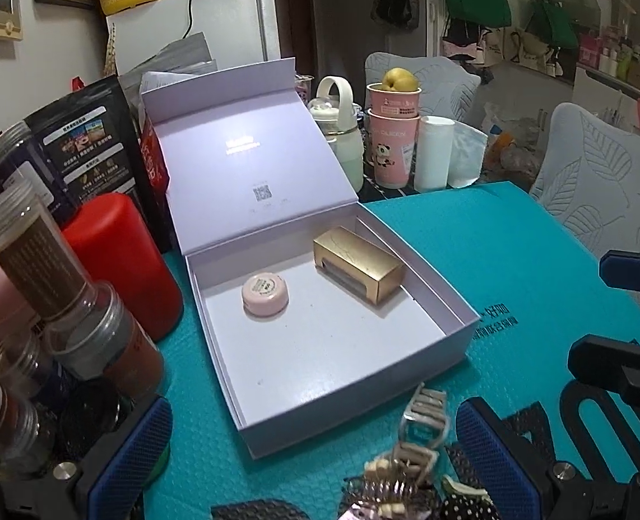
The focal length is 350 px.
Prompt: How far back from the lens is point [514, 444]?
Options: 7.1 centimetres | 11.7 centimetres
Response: 7.1 centimetres

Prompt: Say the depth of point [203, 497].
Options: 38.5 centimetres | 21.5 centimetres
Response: 21.5 centimetres

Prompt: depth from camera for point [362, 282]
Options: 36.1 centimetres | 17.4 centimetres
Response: 36.1 centimetres

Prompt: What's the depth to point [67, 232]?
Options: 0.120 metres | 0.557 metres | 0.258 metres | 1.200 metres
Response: 0.258 metres

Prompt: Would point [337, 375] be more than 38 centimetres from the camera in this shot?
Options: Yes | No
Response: No

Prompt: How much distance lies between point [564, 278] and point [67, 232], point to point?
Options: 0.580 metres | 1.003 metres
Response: 0.580 metres

